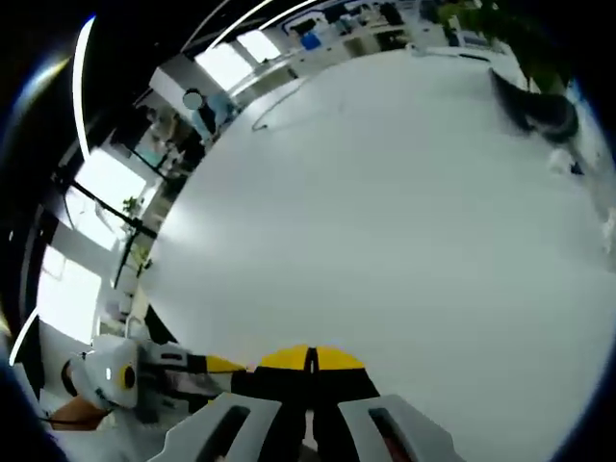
The point at (x=271, y=197) vs the point at (x=268, y=346): is the first one farther from the camera? (yes/no) yes
Looking at this photo, what's the depth of the point at (x=382, y=223)? Seen from the camera, the point at (x=382, y=223) lies at a depth of 8.2 inches.
am i right that the point at (x=457, y=235) is further from camera than the point at (x=318, y=298)
(yes/no) no
Along the viewing direction, how far away is the point at (x=422, y=131)? The point at (x=422, y=131) has a depth from the camera of 9.3 inches.
Using depth, how far is the point at (x=271, y=197) from the point at (x=457, y=235)? Measured point to point, the point at (x=271, y=197) and the point at (x=457, y=235) are 11.1 inches apart.
If I'm looking through this camera, how far away is the point at (x=463, y=134)? The estimated depth of the point at (x=463, y=134) from the camera is 7.7 inches.
